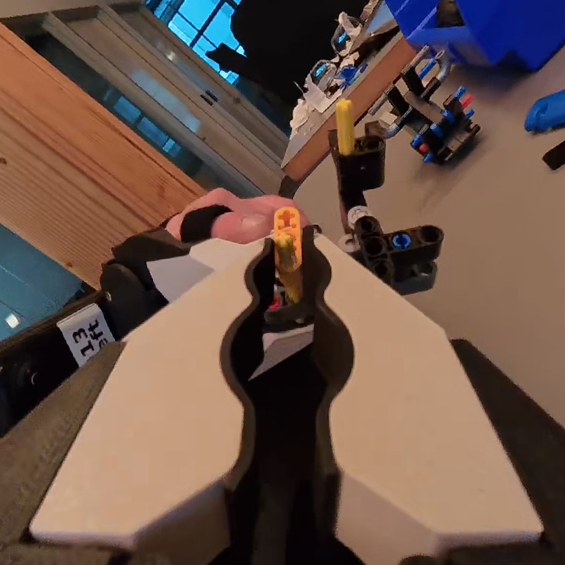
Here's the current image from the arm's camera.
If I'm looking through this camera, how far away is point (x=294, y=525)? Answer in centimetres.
Depth: 23.0 centimetres.
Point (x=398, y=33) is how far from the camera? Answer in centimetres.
Maybe 71.2 centimetres.
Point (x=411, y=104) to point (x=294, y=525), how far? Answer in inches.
Just about 11.2 inches.
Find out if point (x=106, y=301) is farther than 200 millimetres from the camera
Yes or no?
yes
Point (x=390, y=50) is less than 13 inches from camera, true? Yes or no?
no
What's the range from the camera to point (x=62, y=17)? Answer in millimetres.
About 4440 millimetres.
